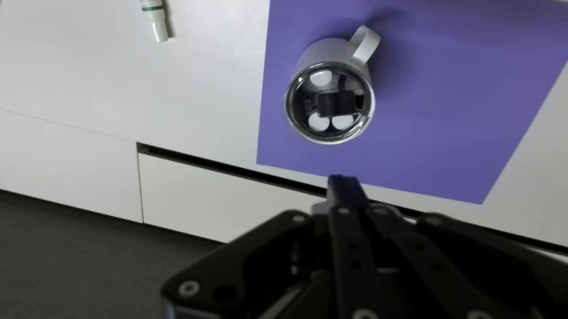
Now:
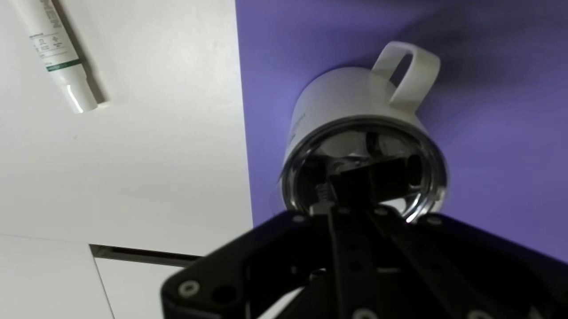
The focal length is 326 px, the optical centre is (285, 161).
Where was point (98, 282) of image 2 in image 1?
[137, 173]
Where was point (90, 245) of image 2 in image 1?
[137, 143]
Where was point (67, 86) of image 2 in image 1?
[153, 22]
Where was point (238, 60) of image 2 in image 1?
[267, 22]
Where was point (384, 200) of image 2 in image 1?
[341, 115]
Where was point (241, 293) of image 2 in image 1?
on the gripper
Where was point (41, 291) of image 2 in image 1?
[91, 175]
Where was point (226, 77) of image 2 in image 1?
[257, 33]
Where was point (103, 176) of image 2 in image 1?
[159, 91]
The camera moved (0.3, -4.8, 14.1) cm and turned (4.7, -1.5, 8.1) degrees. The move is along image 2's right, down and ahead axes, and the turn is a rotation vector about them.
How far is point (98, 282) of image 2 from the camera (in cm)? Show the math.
In image 1: (137, 173)
Lens distortion: small
Without the rotation = (137, 173) rotated by (-4.7, 1.5, -8.1) degrees = (151, 220)
Parallax in y = 220 - 282 = -62 px
Pixels from centre = 220 - 161 = 59 px
Depth = (focal length * move down - pixels from centre * move ahead) / parallax = (326 * (-4.8) - 59 * 14.1) / (-62) = (-1564.8 - 831.9) / (-62) = -2396.7 / (-62) = 38.7 cm
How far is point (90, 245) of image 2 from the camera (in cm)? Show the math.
In image 1: (137, 143)
Lens distortion: small
Without the rotation = (137, 143) rotated by (-4.7, 1.5, -8.1) degrees = (148, 190)
Parallax in x = 148 - 90 = 58 px
Pixels from centre = 148 - 285 = -137 px
Depth = (focal length * move right - pixels from centre * move ahead) / parallax = (326 * 0.3 - (-137) * 14.1) / 58 = (97.8 - (-1931.7)) / 58 = 2029.5 / 58 = 35.0 cm
